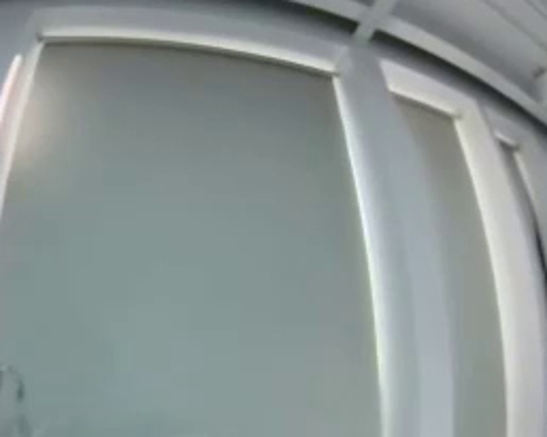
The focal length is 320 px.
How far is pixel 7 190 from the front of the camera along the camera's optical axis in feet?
3.02

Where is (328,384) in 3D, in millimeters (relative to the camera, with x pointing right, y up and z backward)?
(234, -602, -1122)

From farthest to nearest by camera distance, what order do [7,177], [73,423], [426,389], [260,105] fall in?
[260,105] → [426,389] → [7,177] → [73,423]

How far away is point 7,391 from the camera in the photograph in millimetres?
654

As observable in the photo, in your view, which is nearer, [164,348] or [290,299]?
[164,348]

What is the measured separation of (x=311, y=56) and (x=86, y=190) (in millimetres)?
1376

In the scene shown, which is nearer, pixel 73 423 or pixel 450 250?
pixel 73 423

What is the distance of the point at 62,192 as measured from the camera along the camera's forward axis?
1.00 meters

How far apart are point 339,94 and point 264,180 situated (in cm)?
79.0

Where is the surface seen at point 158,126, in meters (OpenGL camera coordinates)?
(-0.451, 0.392, -1.277)

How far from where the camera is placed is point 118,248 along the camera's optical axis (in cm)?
100.3

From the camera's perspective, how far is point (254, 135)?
145.0cm

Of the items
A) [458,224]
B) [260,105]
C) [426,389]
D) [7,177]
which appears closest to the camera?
[7,177]

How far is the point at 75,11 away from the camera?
122.9 cm

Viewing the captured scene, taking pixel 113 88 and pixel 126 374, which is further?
pixel 113 88

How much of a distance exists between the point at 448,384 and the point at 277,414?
27.96 inches

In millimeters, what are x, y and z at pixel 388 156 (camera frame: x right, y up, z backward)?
(518, 282, -1513)

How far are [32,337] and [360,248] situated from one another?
1.33m

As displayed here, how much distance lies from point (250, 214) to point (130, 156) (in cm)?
51.4

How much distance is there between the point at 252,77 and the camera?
1.61 meters

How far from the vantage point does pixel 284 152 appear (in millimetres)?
1475

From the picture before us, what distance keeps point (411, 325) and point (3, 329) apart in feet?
4.85

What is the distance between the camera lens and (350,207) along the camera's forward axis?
1503 millimetres
